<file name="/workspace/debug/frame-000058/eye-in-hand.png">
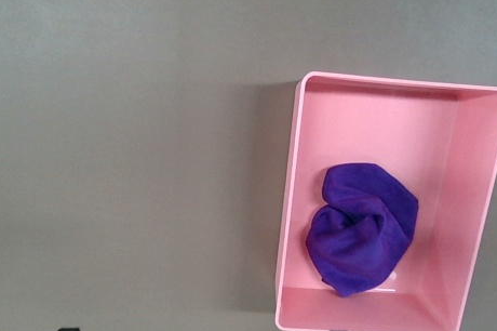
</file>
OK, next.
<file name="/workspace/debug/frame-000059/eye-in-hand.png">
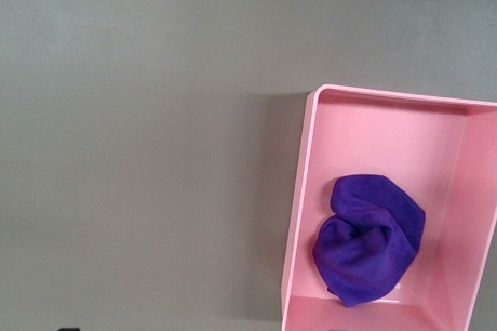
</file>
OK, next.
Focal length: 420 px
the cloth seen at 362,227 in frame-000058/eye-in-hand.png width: 14.0 centimeters
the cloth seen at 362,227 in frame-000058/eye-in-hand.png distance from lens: 55.4 centimeters
